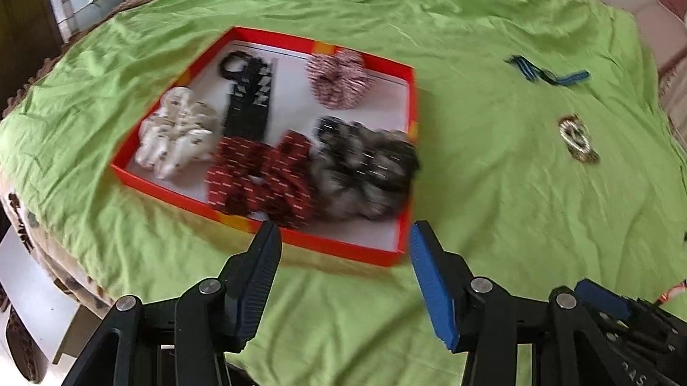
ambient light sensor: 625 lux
**Question:** Which would the camera see as farther away: the dark red dotted scrunchie @ (262, 180) or the green sheet @ (471, 137)?
**Answer:** The green sheet

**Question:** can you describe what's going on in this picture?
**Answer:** a shallow tray holding several scrunchies and a black strap-like item sits on a cloth-covered surface. a couple of small band-like things lie loose on the cloth to the right. black gripper fingers reach in from the bottom of the view.

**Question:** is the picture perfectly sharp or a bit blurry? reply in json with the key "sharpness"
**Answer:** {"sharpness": "a bit blurry"}

**Question:** Test: the red-and-white checked scrunchie @ (339, 81) width greater than 0.09m? Write 1 for yes and 0 for no.
**Answer:** 0

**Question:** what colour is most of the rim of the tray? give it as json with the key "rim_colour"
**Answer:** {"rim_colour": "red"}

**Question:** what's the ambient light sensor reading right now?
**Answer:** the ambient light sensor reads 625 lux.

